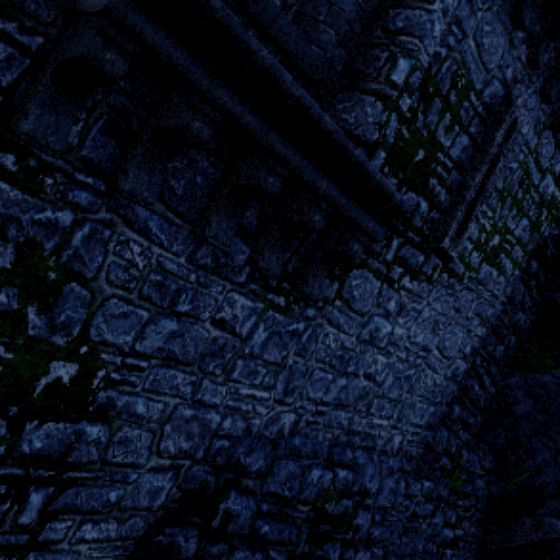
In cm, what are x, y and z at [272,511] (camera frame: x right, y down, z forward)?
(-14, 257, 747)

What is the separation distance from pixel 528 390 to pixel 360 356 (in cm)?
635

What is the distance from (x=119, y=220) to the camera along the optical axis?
14.7ft

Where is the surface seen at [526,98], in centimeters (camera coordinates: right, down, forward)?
(345, -263, 896)

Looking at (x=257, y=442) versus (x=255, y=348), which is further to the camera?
(x=257, y=442)

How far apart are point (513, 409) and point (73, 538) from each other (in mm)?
9989

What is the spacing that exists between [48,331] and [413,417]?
7586mm

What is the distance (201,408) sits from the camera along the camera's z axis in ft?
20.4

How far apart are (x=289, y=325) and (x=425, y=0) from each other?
3.72 m

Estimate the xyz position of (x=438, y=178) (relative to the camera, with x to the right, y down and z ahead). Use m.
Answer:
(2.01, -1.37, 8.17)

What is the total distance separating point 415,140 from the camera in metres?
7.35

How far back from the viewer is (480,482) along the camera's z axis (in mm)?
13123

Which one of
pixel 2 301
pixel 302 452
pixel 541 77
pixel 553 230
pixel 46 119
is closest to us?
pixel 46 119

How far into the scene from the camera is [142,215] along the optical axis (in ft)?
15.2

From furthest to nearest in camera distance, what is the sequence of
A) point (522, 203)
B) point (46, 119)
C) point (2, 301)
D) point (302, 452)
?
point (522, 203) > point (302, 452) > point (2, 301) > point (46, 119)

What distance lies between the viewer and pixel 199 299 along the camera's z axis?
5.53 metres

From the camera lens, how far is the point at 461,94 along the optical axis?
306 inches

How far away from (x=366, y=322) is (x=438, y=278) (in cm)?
179

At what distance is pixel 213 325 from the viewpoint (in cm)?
583

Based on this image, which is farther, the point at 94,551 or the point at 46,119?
the point at 94,551

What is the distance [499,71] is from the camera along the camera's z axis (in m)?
8.33

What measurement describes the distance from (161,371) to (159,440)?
78cm

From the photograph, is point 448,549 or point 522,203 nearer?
point 522,203
